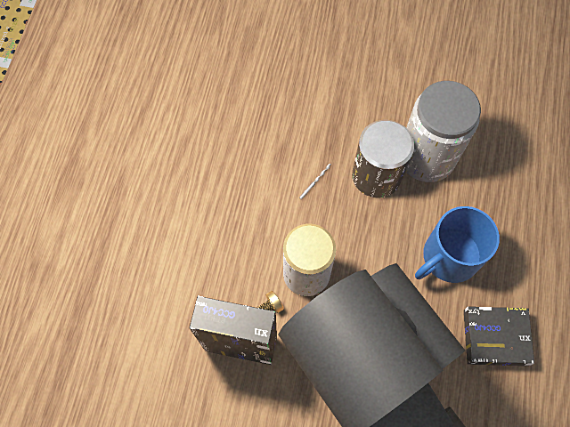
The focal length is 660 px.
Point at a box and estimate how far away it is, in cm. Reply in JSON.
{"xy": [498, 336], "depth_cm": 87.0}
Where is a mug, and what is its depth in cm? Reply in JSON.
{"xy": [461, 243], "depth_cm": 94.0}
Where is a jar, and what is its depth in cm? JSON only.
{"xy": [442, 129], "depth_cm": 84.1}
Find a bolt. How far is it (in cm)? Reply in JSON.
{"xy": [272, 302], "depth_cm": 88.5}
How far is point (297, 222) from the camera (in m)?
0.955
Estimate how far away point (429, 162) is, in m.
0.913
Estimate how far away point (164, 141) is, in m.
1.002
